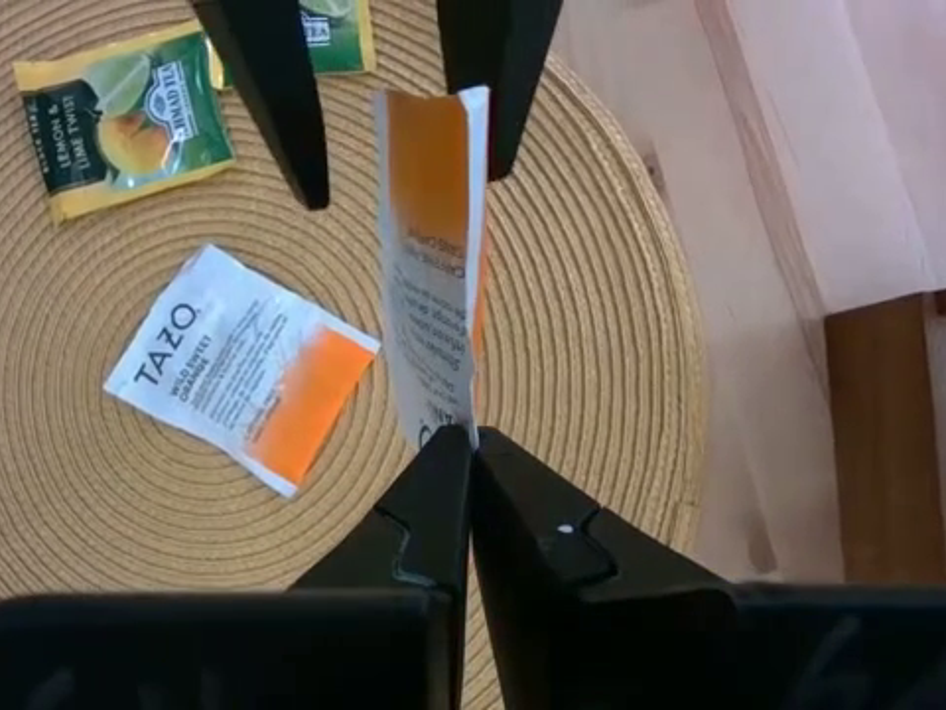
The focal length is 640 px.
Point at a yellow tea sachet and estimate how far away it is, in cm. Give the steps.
Location: (127, 127)
Edges: (34, 142), (213, 94)
Apparent size = √((213 - 34)² + (142 - 94)²) = 185 px
Real size ≈ 7.3 cm
Distance = focal length · real size / apparent size = 640 · 7.3 / 185 = 25.3 cm
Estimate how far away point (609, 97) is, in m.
0.25
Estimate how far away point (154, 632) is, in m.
0.03
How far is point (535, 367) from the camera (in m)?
0.24
